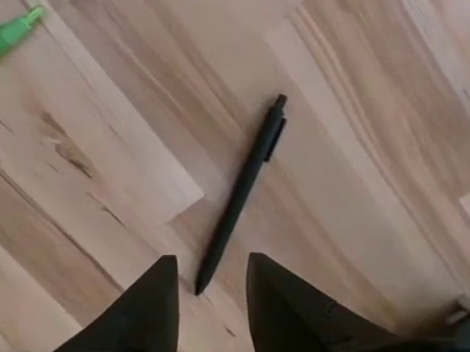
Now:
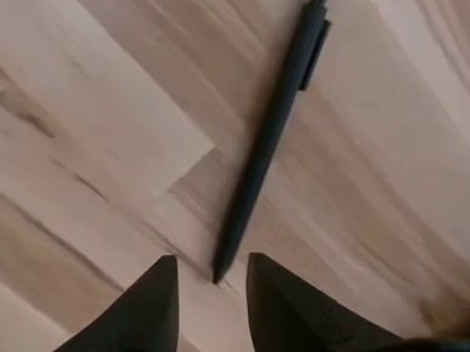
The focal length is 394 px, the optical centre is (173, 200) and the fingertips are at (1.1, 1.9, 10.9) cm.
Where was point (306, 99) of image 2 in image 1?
[268, 167]
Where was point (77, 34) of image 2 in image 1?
[117, 112]
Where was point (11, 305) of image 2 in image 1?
[40, 300]
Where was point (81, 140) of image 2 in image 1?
[110, 181]
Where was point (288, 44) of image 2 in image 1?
[258, 131]
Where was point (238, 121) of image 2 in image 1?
[221, 179]
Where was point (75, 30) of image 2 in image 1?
[117, 110]
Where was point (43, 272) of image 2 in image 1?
[69, 276]
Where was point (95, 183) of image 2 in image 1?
[116, 213]
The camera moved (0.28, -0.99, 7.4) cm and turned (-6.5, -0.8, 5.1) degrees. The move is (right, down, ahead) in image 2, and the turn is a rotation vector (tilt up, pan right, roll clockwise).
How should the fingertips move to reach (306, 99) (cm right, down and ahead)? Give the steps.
Same point in image 1: (268, 167)
Lens distortion: small
Without the rotation = (268, 167) rotated by (6.5, 0.8, -5.1) degrees = (270, 112)
Shift in x = 270 - 306 = -36 px
Pixels from centre = 270 - 173 = 97 px
Depth = (focal length * move right - pixels from centre * move ahead) / shift = (394 * 0.28 - 97 * 7.4) / (-36) = (110.32 - 717.8) / (-36) = -607.48 / (-36) = 16.9 cm
Right of the camera = (x - centre x) * depth / focal length = (306 - 173) * 16.9 / 394 = 5.7 cm
Down from the camera = (y - centre y) * depth / focal length = (99 - 200) * 16.9 / 394 = -4.3 cm
Offset = (right, down, depth) - fingertips = (5.7, -4.3, 16.9) - (1.1, 1.9, 10.9) = (4.6, -6.2, 6.0) cm
Is that point where the fingertips would close? no
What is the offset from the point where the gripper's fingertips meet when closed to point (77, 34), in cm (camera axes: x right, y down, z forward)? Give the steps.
Same point in image 1: (117, 112)
Lens distortion: small
Without the rotation = (117, 112) rotated by (6.5, 0.8, -5.1) degrees = (111, 69)
Shift in y = 69 - 34 = 35 px
Pixels from centre = 69 - 200 = -131 px
Depth = (focal length * move down - pixels from centre * move ahead) / shift = (394 * (-0.99) - (-131) * 7.4) / 35 = (-390.06 - (-969.4)) / 35 = 579.34 / 35 = 16.6 cm
Right of the camera = (x - centre x) * depth / focal length = (77 - 173) * 16.6 / 394 = -4.0 cm
Down from the camera = (y - centre y) * depth / focal length = (34 - 200) * 16.6 / 394 = -7.0 cm
Offset = (right, down, depth) - fingertips = (-4.0, -7.0, 16.6) - (1.1, 1.9, 10.9) = (-5.1, -8.9, 5.7) cm
Is that point where the fingertips would close? no
